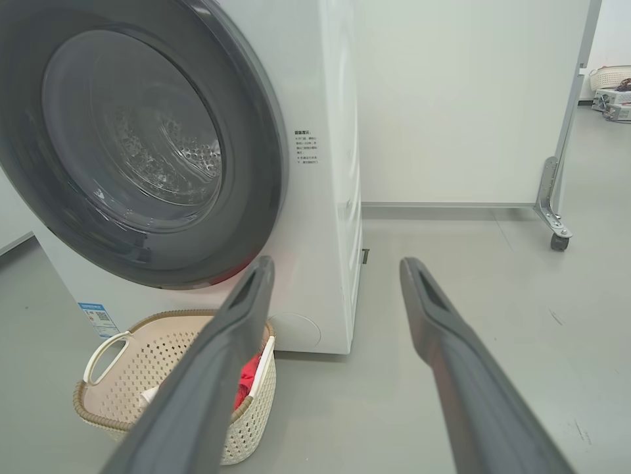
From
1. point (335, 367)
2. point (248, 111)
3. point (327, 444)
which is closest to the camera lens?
point (248, 111)

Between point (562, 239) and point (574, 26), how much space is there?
0.53 metres

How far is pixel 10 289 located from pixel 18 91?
2.753 ft

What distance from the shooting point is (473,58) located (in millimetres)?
847

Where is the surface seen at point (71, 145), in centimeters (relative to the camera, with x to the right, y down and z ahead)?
(-37.5, -14.0, 51.1)

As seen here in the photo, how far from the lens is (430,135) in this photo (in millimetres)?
953

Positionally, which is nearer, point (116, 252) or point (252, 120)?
point (252, 120)

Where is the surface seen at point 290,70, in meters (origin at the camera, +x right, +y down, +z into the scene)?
(-0.028, -0.191, 0.389)

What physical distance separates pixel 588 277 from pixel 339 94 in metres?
0.74

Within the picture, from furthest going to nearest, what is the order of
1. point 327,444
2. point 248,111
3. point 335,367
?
point 335,367, point 327,444, point 248,111

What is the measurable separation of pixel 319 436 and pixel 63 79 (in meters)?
0.64

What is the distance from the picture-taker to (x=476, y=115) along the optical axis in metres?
0.91

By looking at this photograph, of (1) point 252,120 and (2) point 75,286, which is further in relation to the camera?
(2) point 75,286

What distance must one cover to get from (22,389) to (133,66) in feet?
2.26

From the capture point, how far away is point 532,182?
0.96 meters

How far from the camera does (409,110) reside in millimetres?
935

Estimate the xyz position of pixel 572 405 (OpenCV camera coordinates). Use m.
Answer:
(0.414, 0.269, 0.475)

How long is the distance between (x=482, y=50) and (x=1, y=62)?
0.96 meters

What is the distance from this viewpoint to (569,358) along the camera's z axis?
0.55 metres

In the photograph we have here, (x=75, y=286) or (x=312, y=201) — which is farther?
(x=75, y=286)

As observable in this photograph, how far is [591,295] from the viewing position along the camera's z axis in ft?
2.27

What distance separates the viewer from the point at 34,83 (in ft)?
1.50

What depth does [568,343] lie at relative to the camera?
586 millimetres
